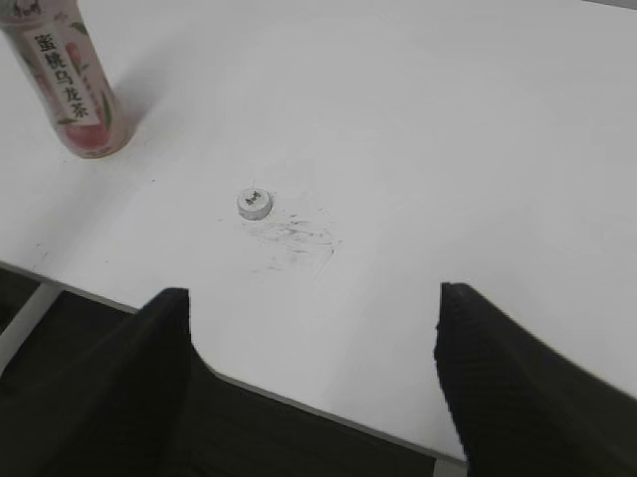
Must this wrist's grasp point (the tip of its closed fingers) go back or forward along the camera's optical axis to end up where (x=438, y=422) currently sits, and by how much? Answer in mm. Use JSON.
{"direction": "forward", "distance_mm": 204}

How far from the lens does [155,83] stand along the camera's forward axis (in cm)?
52.8

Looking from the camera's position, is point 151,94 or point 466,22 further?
point 466,22

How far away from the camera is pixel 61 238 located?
414 millimetres

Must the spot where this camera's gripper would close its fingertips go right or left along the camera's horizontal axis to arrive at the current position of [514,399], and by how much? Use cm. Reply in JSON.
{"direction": "right", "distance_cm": 3.3}

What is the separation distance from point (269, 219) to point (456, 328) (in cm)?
32.6

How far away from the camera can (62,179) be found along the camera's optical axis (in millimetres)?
452

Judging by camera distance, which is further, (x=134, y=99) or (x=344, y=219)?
(x=134, y=99)

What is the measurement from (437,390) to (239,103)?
33.6cm

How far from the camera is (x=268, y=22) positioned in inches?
23.29

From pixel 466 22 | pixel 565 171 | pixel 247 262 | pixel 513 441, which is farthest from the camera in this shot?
pixel 466 22

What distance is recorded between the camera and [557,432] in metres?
0.07

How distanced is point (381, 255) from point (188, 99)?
10.61 inches

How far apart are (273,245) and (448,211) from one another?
0.15m

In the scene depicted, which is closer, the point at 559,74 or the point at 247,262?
the point at 247,262

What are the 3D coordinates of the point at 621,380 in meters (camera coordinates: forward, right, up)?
(0.338, 0.207, -0.110)

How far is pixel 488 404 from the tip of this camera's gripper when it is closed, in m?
0.04

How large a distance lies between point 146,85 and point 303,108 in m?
0.17

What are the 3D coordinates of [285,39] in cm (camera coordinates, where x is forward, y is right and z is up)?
(57.1, -4.2, 21.1)

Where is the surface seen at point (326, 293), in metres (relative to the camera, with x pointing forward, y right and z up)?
(0.380, 0.005, -0.057)

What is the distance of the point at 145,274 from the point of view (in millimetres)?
393

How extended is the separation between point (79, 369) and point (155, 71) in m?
0.52

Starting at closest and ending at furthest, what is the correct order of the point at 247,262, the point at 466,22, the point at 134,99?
1. the point at 247,262
2. the point at 134,99
3. the point at 466,22

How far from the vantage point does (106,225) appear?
0.42m

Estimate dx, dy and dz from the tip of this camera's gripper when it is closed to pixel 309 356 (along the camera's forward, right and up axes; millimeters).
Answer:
(231, -7, -73)

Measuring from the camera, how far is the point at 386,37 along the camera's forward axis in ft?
1.87

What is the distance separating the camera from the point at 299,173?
17.79 inches
